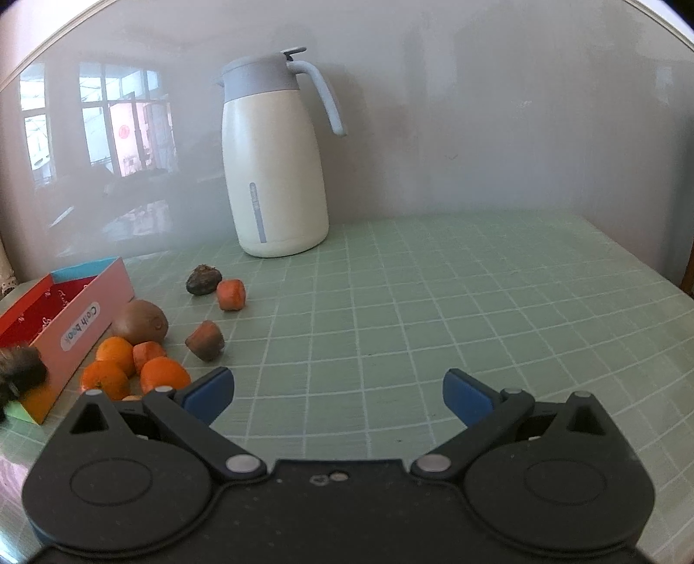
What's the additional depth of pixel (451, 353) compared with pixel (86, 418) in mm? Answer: 163 millimeters
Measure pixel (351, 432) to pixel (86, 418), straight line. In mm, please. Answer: 147 millimeters
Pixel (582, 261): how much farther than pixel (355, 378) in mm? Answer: 104 millimeters
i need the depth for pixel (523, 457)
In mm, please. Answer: 53 millimeters
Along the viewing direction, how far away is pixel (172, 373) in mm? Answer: 192 millimeters
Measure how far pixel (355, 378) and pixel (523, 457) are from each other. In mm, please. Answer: 170 millimeters
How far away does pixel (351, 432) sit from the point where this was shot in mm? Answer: 180 millimeters
